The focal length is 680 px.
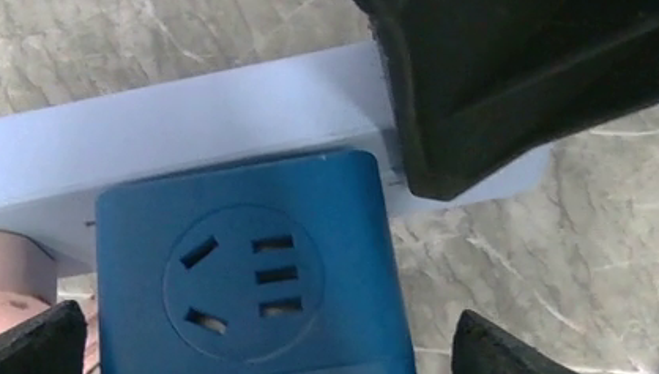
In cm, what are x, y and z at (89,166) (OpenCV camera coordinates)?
(-5.2, -0.4, 14.6)

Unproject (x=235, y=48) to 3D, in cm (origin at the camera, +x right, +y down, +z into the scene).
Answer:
(-3.4, -4.9, 24.5)

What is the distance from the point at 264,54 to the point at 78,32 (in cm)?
7.4

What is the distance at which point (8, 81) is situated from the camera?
26.2cm

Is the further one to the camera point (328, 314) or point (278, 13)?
point (278, 13)

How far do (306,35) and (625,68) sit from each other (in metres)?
0.133

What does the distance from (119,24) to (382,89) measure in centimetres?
14.2

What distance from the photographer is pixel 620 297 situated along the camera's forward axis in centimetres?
21.8

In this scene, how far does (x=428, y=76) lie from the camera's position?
0.121m

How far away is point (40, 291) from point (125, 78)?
0.115 meters

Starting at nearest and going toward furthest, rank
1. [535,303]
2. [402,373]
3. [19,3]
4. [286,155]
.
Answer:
[402,373]
[286,155]
[535,303]
[19,3]

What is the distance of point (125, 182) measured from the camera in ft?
0.469

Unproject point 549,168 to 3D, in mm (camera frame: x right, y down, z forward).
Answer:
(70, -6, 223)

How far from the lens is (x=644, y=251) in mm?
217

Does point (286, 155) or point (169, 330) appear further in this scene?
point (286, 155)

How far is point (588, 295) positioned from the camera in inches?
8.65

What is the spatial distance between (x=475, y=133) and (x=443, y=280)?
0.098 metres

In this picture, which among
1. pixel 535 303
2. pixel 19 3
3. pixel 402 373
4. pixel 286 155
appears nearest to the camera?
pixel 402 373

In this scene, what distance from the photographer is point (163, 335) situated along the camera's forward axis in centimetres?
12.3

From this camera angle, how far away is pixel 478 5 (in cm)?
10.9

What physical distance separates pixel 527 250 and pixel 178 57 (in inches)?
5.47

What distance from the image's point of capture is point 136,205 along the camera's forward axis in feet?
0.441

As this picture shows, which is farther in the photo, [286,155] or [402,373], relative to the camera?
[286,155]
